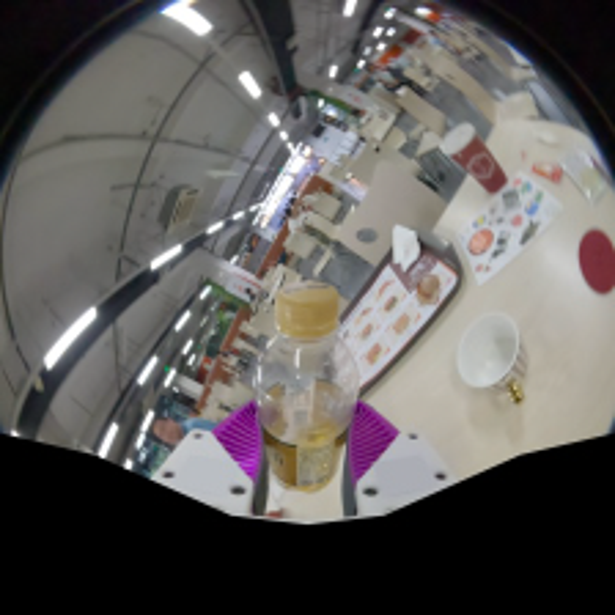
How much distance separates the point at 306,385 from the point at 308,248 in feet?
12.511

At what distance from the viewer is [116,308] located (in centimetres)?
275.4

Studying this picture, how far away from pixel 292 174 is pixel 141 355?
21.770 ft

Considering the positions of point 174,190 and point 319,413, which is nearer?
point 319,413

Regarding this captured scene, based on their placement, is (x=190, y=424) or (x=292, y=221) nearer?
(x=190, y=424)

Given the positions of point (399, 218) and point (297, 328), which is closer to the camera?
point (297, 328)

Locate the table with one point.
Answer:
[523, 289]

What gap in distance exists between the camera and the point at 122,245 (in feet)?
9.759

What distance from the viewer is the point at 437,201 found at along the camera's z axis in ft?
2.145

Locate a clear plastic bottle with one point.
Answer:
(306, 385)

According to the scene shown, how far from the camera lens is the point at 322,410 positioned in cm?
9.2

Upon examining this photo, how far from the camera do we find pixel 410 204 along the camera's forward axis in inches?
26.47

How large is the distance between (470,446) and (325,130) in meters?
7.850

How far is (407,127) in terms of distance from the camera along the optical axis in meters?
3.114

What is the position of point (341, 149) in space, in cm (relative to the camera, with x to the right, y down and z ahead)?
(96.7, -461.8, 593.7)

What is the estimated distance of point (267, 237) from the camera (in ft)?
23.311

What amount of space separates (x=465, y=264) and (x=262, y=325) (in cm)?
223.4

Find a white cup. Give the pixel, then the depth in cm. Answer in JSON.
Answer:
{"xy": [492, 352], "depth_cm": 21.9}

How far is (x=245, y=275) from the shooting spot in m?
6.950

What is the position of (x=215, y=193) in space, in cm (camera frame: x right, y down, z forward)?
(-231.4, -278.7, 515.1)
